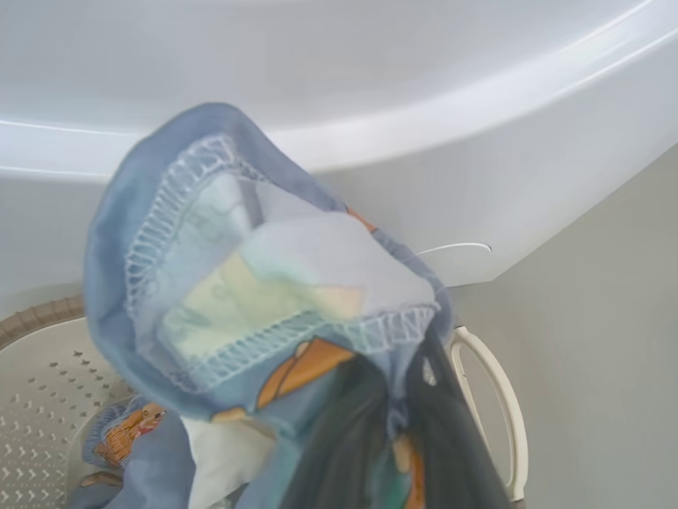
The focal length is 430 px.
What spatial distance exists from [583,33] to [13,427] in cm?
37.7

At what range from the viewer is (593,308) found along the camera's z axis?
0.520 m

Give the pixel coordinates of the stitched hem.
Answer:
(179, 210)

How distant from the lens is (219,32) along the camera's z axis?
0.157 metres

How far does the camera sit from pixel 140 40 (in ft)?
0.508

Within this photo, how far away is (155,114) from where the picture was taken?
0.183 metres

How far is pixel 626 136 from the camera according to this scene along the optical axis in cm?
24.5

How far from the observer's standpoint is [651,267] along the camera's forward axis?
583mm

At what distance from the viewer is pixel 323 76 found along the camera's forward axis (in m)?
0.184

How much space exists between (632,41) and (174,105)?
7.88 inches

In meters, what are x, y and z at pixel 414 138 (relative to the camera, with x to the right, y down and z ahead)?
(0.037, -0.057, 0.211)

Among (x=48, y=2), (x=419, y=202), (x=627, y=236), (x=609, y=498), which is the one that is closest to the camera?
(x=48, y=2)

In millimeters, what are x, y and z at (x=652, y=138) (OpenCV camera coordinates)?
(205, -77, 256)

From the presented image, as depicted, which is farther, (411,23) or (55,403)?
(55,403)

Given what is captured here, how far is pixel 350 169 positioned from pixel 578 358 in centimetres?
41.7

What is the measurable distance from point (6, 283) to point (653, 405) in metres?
0.621

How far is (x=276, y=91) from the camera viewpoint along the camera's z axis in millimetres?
186

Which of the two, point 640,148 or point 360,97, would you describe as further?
point 640,148
